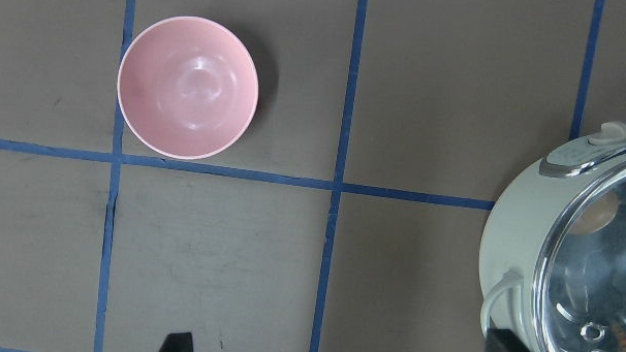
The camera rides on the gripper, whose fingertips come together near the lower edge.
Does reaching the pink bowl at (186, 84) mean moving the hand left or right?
left
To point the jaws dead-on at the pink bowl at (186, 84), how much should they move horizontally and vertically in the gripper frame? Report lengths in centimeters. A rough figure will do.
left by 13 cm, then up by 11 cm
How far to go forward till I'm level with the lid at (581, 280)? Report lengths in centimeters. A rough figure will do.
31 cm
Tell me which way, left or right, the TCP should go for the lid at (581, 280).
right
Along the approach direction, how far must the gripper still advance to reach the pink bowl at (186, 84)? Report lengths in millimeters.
355 mm
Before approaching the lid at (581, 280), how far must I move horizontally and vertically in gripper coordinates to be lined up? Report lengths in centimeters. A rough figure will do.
right by 27 cm, then down by 9 cm
